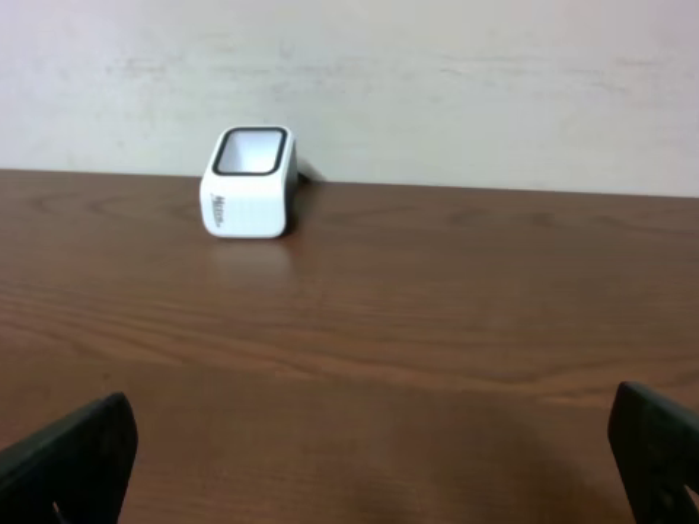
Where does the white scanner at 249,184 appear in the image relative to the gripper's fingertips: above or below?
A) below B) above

B) above

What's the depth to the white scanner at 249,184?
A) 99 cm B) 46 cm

B) 46 cm

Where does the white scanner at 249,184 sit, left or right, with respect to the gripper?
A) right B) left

B) left

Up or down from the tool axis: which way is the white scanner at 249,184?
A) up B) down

B) down

